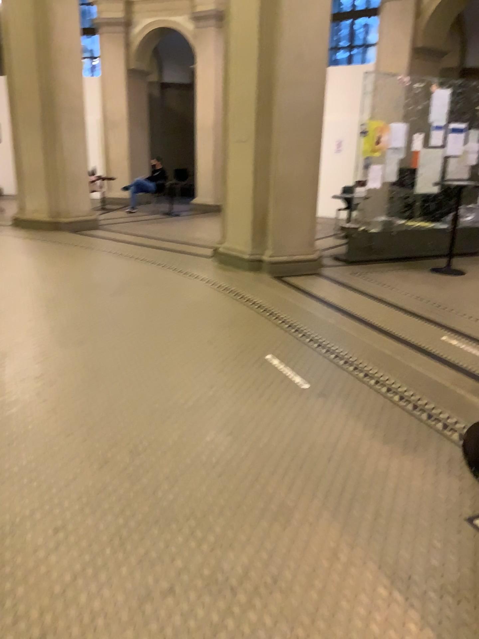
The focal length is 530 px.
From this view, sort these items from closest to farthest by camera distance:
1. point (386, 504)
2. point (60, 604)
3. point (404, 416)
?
point (60, 604) < point (386, 504) < point (404, 416)

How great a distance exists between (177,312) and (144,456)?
2273 millimetres

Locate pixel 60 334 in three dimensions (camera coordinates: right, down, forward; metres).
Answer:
(-1.41, 0.17, 4.18)

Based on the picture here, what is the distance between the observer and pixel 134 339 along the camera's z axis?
414 cm

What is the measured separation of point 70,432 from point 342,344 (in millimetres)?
2201

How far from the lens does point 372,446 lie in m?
2.77

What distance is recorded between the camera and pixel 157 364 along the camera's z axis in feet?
12.2

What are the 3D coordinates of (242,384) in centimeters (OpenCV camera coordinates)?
(2, 47, 345)

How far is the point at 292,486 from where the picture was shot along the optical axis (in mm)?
2418

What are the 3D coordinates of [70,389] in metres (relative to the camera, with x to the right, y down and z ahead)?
(-1.05, 0.48, 3.30)

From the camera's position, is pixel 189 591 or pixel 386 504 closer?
pixel 189 591

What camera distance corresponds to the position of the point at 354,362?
3846mm

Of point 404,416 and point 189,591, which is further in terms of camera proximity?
point 404,416

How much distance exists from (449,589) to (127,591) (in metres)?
1.14

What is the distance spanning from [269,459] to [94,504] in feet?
2.79

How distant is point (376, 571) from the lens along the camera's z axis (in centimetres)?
196

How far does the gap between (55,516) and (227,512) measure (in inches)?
28.0

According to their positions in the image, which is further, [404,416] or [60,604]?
[404,416]

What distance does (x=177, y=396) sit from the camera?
3258 millimetres

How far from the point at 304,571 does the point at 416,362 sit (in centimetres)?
228

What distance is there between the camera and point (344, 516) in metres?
2.24

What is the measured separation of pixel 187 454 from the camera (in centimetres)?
265

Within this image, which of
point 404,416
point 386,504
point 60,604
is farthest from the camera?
point 404,416
